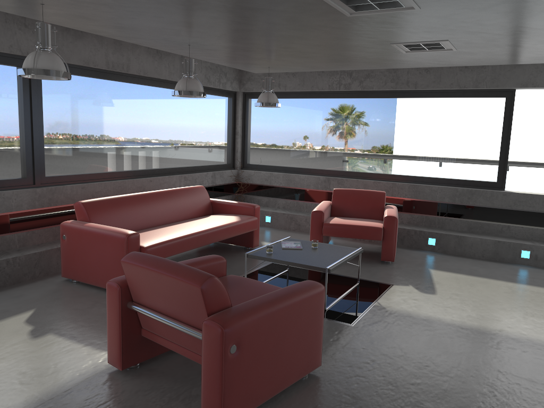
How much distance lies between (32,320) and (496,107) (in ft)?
21.9

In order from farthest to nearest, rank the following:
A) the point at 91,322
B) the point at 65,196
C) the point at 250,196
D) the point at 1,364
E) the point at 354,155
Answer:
the point at 250,196, the point at 354,155, the point at 65,196, the point at 91,322, the point at 1,364

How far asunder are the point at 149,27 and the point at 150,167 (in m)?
3.18

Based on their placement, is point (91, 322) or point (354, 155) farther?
point (354, 155)

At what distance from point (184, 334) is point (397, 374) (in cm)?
159

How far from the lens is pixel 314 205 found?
850cm

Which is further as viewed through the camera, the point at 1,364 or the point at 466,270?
the point at 466,270

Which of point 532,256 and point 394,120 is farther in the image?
point 394,120

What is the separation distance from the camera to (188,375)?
331cm

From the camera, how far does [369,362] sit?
360cm

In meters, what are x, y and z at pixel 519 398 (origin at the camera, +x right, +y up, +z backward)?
(1.67, -1.31, -3.17)

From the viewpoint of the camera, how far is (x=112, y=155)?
6.64 meters

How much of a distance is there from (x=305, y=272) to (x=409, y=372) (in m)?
2.50

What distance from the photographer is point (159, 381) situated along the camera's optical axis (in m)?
3.22

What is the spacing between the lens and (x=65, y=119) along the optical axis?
5.92 metres

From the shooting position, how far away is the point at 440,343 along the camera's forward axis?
3.97m

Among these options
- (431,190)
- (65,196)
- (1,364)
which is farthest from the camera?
(431,190)

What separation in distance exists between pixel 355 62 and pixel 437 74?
1843 millimetres

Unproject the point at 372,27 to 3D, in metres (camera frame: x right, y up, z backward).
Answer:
(0.87, 1.53, -4.08)

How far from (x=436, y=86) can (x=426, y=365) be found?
16.3ft

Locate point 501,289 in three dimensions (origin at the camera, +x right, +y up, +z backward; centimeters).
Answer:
(266, -99, -546)

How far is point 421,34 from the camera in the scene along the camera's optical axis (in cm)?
431

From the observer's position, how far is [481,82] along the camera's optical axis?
6952 millimetres
